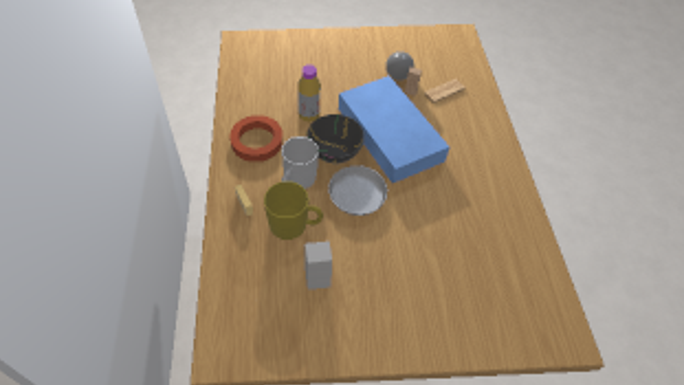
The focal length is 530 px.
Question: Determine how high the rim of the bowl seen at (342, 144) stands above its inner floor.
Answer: 4.6 cm.

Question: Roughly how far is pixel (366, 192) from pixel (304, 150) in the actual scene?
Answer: 14.9 cm.

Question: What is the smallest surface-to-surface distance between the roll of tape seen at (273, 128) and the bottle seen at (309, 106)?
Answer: 6.0 cm.

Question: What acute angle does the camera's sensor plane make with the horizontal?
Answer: 35°.

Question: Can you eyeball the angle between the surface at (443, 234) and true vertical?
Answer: 90°.

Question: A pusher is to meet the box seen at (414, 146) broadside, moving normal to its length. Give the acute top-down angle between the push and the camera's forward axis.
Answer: 62°.

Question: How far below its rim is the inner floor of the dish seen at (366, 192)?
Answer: 1.6 cm.

